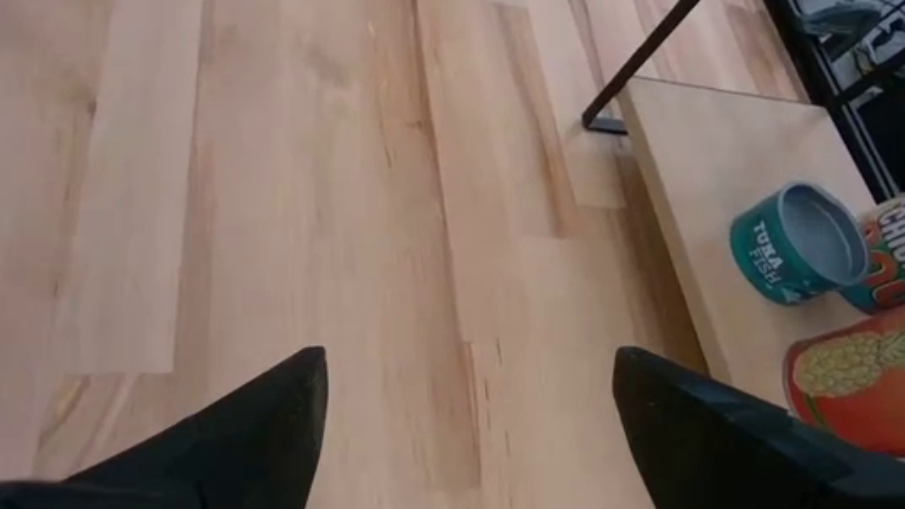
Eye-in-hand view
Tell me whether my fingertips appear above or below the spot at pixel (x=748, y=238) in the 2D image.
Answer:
below
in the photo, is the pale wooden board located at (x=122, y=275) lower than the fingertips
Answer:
no
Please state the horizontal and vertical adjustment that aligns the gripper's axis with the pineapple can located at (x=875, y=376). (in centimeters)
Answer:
right: 19.5 and down: 7.6
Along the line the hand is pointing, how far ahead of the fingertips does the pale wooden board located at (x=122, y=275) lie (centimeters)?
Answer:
13.7
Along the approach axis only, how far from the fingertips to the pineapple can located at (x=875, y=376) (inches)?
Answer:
4.8
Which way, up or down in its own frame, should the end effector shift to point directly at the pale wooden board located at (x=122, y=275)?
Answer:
down
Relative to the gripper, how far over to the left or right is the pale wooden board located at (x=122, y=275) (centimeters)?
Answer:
left: 15.1
